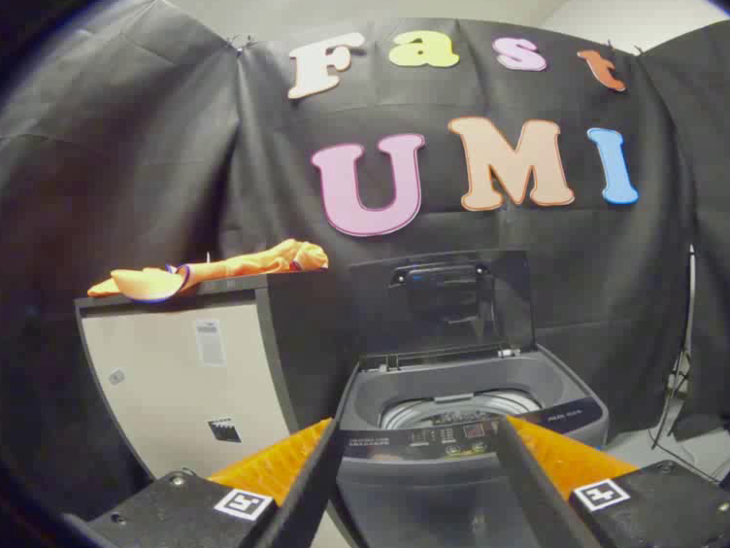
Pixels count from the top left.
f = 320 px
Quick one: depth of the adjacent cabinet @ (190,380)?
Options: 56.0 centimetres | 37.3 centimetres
37.3 centimetres
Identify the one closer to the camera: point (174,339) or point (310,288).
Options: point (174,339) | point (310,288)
point (174,339)
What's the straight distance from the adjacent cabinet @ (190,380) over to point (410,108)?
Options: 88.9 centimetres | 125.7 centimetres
88.9 centimetres
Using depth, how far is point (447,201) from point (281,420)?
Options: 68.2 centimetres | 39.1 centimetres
68.2 centimetres
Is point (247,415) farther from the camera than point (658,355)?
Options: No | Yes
No
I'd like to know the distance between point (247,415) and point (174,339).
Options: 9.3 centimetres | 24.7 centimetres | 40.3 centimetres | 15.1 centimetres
15.1 centimetres
